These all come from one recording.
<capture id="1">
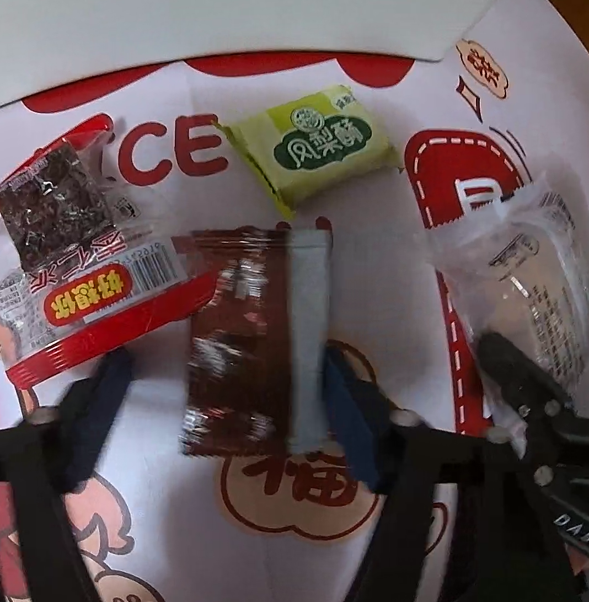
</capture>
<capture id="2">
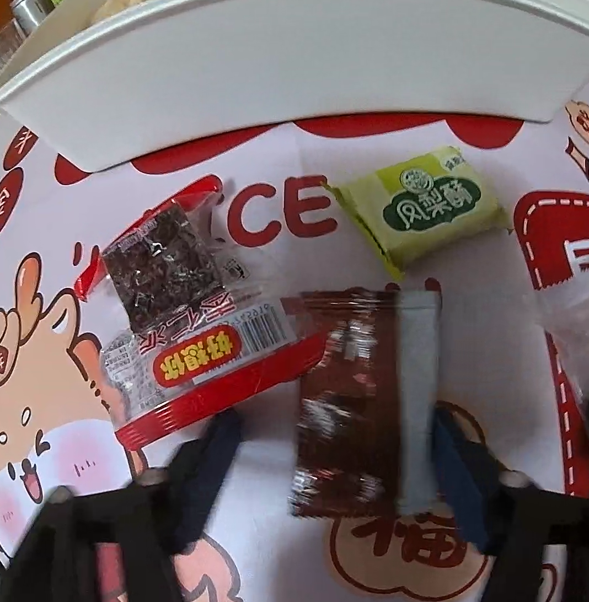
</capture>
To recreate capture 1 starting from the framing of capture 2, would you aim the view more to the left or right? right
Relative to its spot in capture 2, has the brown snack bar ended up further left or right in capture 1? left
